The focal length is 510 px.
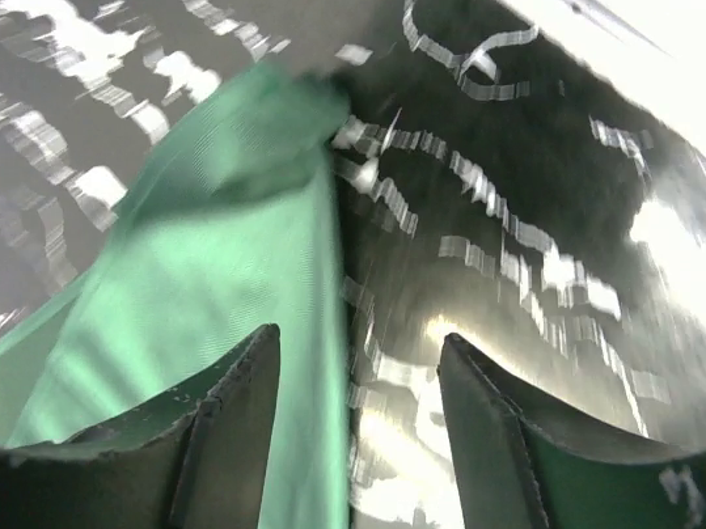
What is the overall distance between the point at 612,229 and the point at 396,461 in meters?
0.129

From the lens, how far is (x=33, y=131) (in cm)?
24.3

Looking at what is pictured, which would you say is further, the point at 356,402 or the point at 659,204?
the point at 356,402

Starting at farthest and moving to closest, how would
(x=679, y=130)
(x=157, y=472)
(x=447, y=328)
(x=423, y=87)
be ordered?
1. (x=447, y=328)
2. (x=423, y=87)
3. (x=679, y=130)
4. (x=157, y=472)

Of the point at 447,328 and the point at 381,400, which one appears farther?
the point at 381,400

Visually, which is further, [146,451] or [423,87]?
[423,87]

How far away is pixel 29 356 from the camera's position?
30.3 centimetres

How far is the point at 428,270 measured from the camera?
7.23 inches

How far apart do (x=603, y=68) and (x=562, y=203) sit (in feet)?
0.130

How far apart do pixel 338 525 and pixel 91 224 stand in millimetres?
187

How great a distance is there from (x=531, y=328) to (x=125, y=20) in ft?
0.633

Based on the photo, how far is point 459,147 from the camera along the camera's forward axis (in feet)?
0.545

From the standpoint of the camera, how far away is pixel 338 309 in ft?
0.670

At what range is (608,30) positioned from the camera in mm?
140

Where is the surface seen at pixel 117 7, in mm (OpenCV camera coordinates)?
(-92, -101, 202)

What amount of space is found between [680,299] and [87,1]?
24.2cm

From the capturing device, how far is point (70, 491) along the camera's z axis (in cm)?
4.8

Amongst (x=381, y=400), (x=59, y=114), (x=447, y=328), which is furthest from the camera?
(x=59, y=114)

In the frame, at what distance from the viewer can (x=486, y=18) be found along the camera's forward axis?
151mm

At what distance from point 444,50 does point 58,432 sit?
313 millimetres

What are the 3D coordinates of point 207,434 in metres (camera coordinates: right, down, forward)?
(-0.024, 0.028, 0.083)

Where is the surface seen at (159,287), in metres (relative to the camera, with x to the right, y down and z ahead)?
(-0.090, 0.011, 0.239)

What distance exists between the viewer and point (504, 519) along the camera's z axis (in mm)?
82
